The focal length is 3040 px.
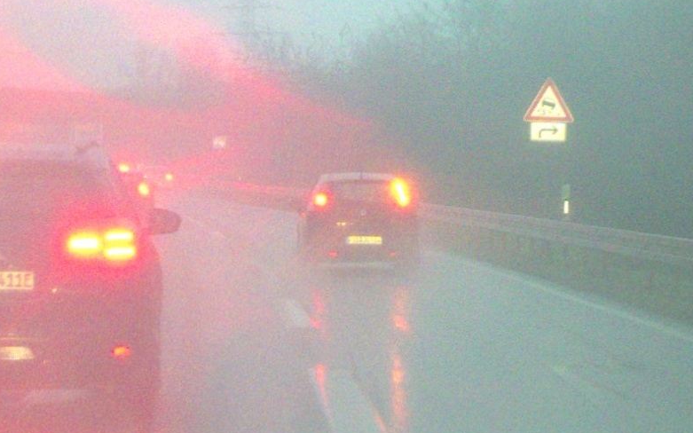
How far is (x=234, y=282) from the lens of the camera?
16095 mm

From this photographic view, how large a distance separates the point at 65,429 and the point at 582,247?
34.9m

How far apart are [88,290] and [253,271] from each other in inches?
34.3

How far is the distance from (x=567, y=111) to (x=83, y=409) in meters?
34.9

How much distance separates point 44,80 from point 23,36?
25 cm

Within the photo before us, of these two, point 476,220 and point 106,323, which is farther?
point 476,220

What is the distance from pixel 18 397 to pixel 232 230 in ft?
4.64

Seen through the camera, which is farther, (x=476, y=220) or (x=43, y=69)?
(x=476, y=220)

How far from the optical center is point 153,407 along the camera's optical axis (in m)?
16.0

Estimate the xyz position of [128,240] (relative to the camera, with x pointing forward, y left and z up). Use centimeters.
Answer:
(1599, 114, -12)

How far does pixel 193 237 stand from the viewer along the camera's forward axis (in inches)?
627

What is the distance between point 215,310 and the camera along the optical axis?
634 inches

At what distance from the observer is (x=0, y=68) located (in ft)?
52.0

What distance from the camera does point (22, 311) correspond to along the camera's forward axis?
15905mm

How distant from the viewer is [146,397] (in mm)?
16063

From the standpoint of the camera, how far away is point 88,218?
16.0 metres

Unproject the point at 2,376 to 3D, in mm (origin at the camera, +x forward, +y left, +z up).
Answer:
(15846, 1785, -826)

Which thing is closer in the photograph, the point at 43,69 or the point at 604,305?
the point at 43,69

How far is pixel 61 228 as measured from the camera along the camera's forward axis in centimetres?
1593

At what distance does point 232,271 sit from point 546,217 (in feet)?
114

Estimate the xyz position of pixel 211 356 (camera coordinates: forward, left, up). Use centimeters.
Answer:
(1605, 71, -73)
